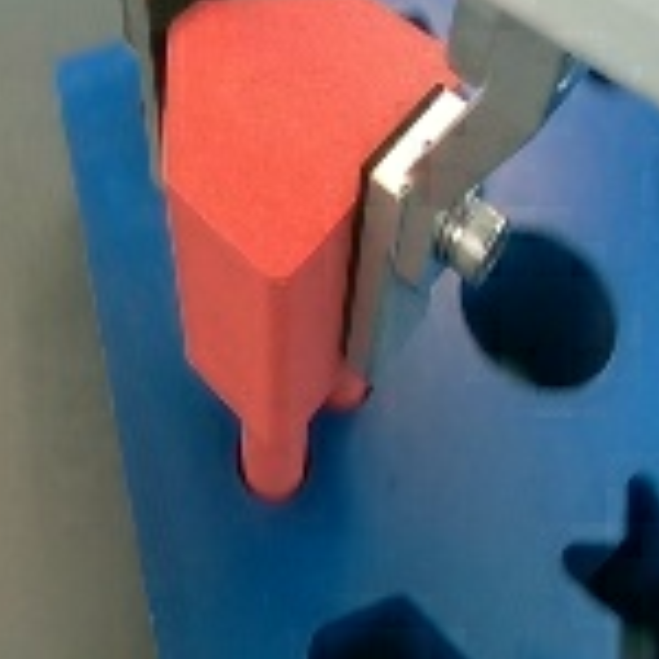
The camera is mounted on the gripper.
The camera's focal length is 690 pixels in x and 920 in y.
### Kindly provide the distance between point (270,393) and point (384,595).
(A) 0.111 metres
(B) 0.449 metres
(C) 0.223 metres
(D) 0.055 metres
(D) 0.055 metres

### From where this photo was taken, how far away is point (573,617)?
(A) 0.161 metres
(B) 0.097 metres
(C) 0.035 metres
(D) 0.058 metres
(A) 0.161 metres

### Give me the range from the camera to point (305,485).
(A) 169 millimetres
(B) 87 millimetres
(A) 169 millimetres

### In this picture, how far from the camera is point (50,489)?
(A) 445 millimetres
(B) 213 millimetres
(B) 213 millimetres

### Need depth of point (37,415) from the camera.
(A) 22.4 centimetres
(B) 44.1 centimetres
(A) 22.4 centimetres

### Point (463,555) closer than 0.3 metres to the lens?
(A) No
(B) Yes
(B) Yes

